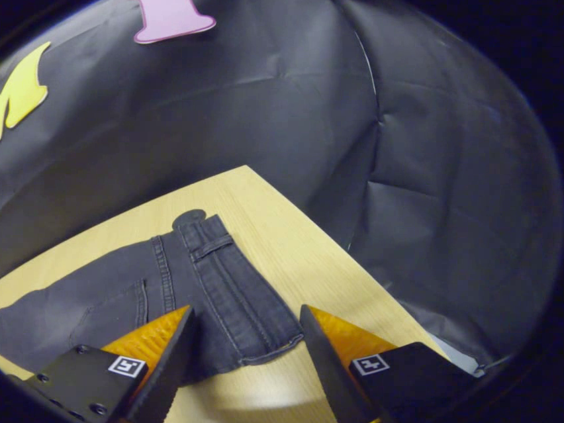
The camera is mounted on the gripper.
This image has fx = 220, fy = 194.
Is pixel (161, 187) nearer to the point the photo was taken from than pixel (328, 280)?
no
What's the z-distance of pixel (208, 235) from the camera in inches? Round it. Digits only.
9
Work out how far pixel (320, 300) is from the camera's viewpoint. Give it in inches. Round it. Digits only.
6
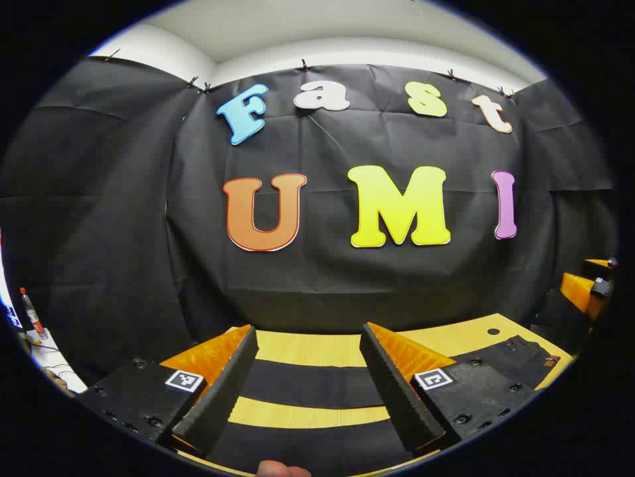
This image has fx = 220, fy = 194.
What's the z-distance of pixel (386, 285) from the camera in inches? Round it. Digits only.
27
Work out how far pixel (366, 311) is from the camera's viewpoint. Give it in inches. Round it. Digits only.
27
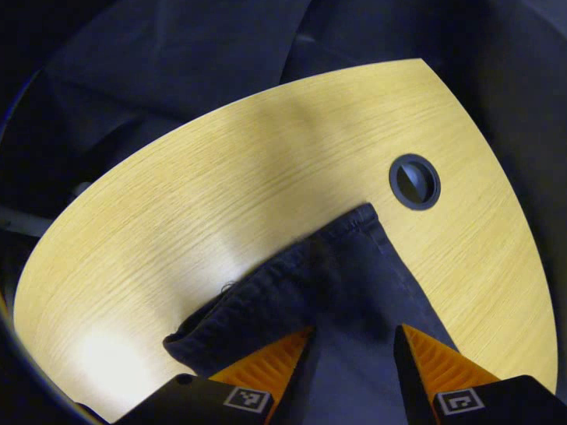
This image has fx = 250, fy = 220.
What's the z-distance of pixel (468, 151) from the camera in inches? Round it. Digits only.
9
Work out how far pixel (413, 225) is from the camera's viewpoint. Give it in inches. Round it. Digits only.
8
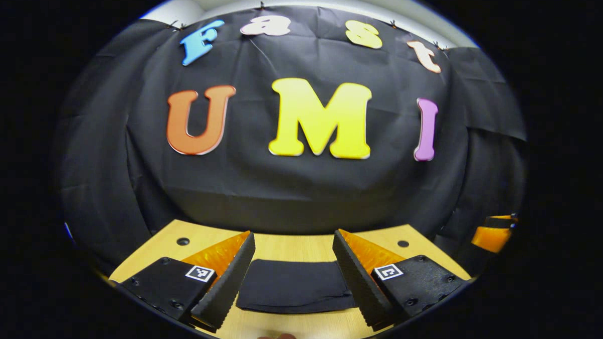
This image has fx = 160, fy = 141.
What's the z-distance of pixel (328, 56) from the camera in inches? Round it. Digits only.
19
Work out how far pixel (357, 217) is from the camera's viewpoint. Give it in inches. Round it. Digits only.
24
